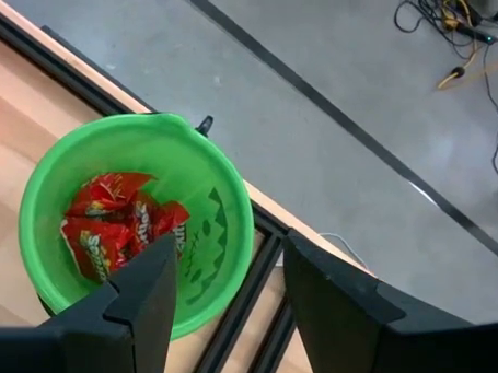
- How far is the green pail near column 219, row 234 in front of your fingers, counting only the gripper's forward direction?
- ~0.188 m.
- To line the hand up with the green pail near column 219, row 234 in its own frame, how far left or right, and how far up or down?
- 0.001 m right, then 0.089 m down.
